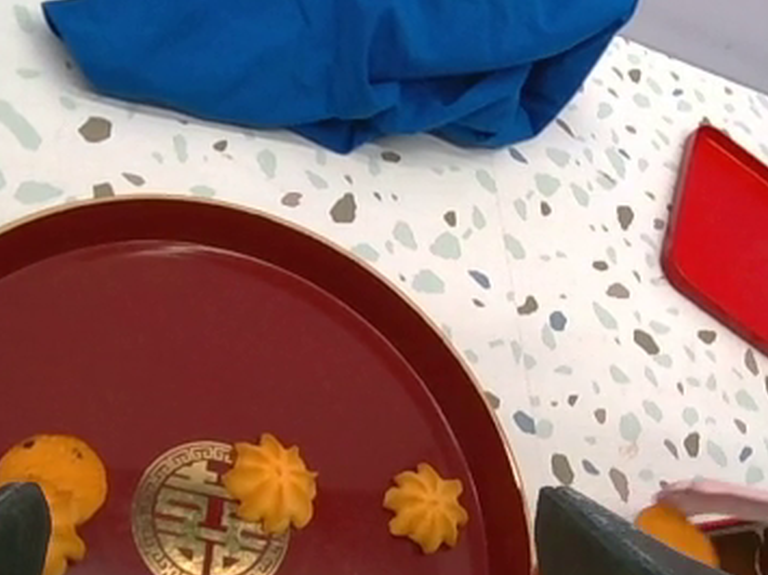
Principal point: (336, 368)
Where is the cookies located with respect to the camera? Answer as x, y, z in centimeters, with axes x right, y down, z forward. (4.2, 6.6, 40.0)
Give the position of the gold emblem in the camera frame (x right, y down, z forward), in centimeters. (-6.3, 7.2, 35.3)
